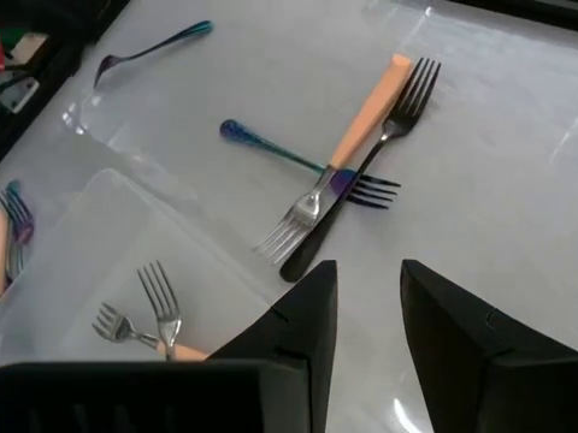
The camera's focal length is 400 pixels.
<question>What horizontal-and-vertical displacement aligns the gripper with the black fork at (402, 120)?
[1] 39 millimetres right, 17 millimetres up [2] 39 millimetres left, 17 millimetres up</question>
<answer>1</answer>
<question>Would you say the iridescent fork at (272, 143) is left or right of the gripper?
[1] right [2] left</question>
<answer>2</answer>
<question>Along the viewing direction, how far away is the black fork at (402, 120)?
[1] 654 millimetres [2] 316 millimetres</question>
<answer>2</answer>
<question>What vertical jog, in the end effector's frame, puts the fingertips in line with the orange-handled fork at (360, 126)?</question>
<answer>11 millimetres up</answer>
